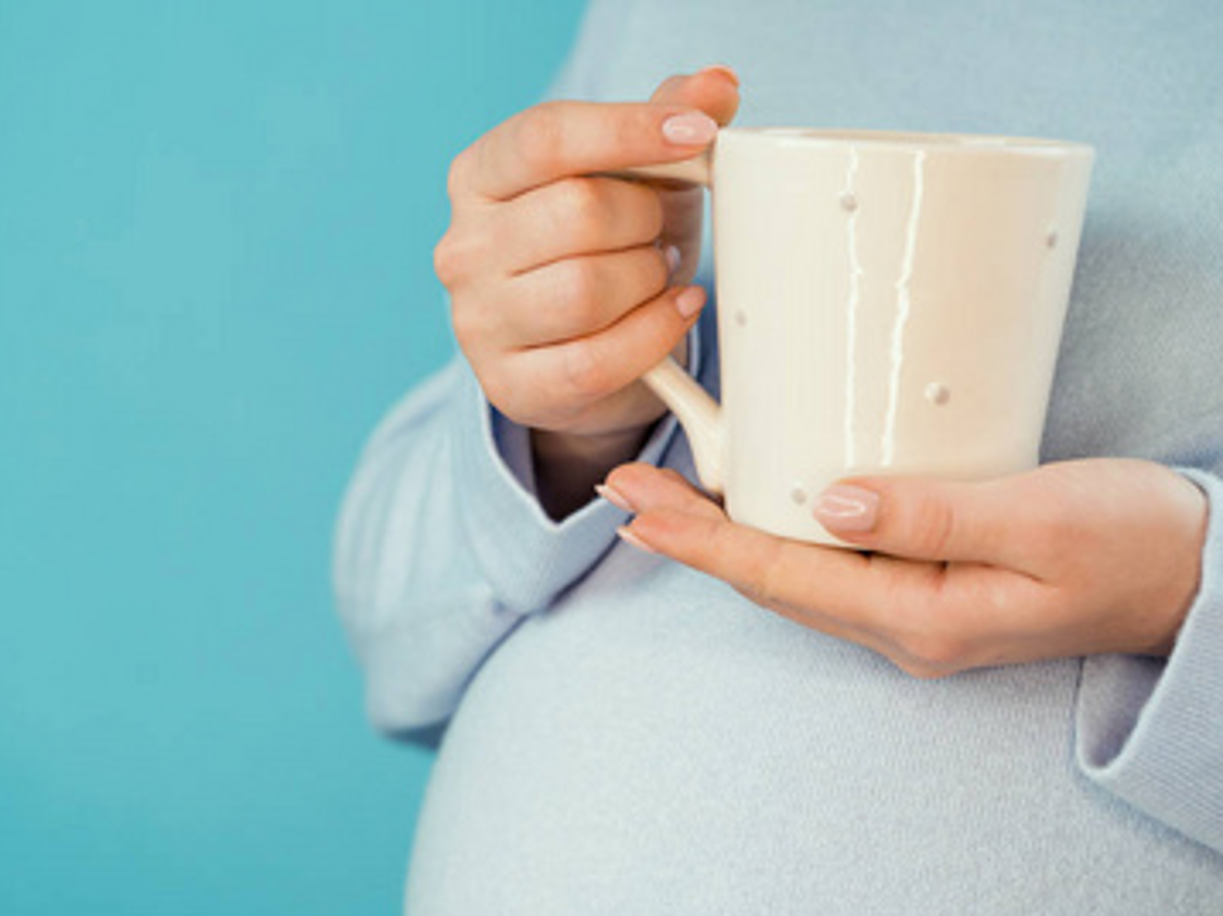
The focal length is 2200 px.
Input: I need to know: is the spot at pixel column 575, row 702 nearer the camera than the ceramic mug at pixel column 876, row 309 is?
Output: no
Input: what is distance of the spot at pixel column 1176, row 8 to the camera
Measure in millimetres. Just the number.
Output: 624
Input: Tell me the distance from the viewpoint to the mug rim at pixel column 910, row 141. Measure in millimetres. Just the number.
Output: 563
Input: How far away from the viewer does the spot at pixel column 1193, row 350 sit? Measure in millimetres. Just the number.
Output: 591
